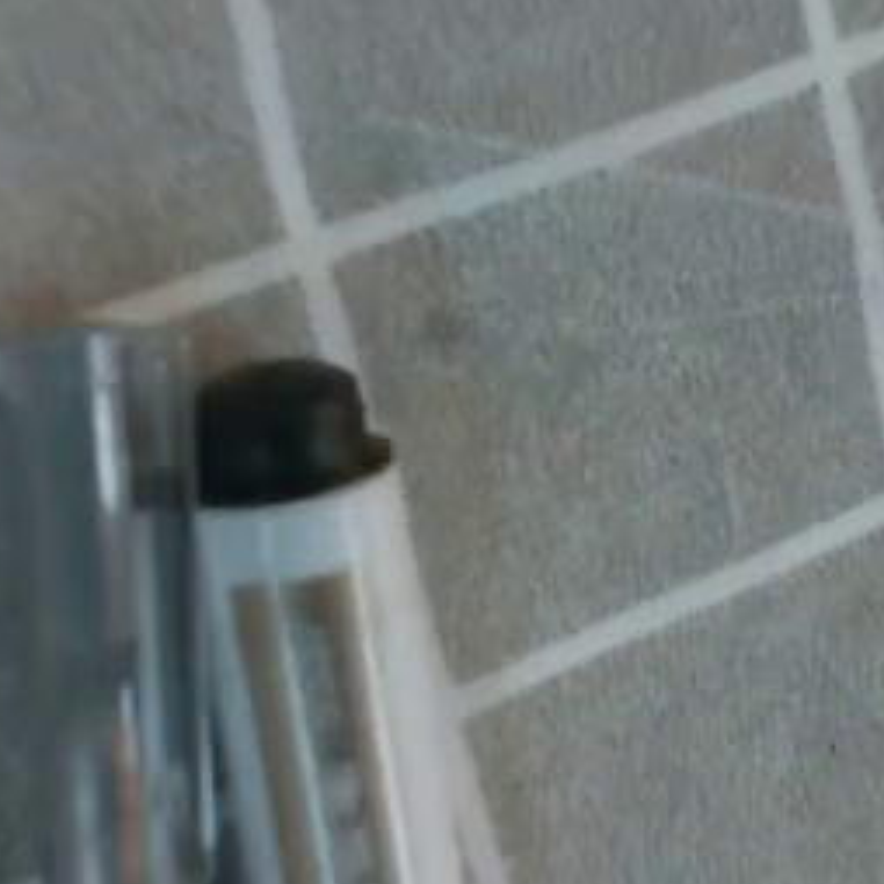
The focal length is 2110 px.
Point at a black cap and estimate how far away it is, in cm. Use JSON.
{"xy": [287, 433], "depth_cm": 15.9}
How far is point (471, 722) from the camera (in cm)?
18.8
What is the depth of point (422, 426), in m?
0.180
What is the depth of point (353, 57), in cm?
17.2
